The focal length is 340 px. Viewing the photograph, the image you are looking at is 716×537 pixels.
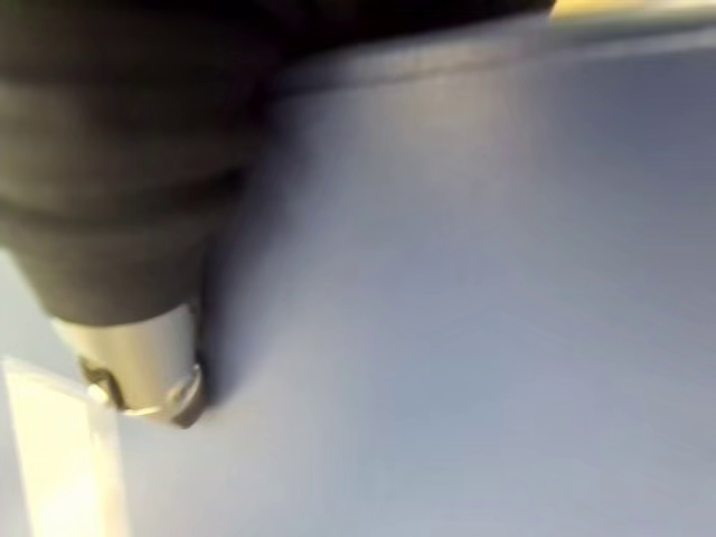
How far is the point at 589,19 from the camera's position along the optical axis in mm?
122
